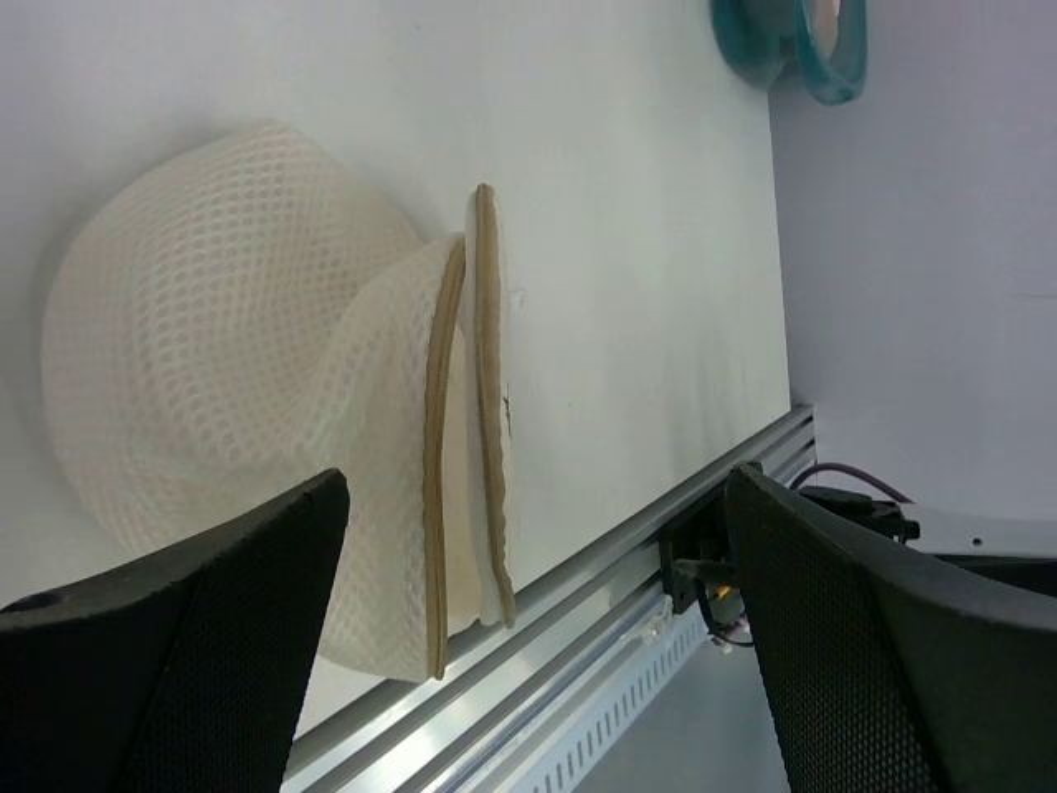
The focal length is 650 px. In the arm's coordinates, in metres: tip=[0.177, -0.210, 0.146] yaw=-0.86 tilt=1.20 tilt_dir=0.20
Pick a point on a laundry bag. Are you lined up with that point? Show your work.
Laundry bag: pixel (255, 326)
Spot straight below the gripper: (411, 474)
Gap right in the picture ~ 0.002 m
Gap up in the picture ~ 0.051 m
Picture right, in the arm's axes = (cos(yaw), sin(yaw)) = (cos(-0.86), sin(-0.86)) = (0.652, -0.758)
Picture up, in the arm's axes = (-sin(yaw), cos(yaw)) = (0.758, 0.652)
Move = gap right * picture right + gap up * picture up = 0.002 * (0.652, -0.758) + 0.051 * (0.758, 0.652) = (0.040, 0.032) m
Goal = tip + move = (0.177, -0.210) + (0.040, 0.032) = (0.217, -0.178) m
Distance to move = sqrt(0.040**2 + 0.032**2) = 0.051 m
Lined up (within 0.02 m)? 0.051 >= 0.02, so no
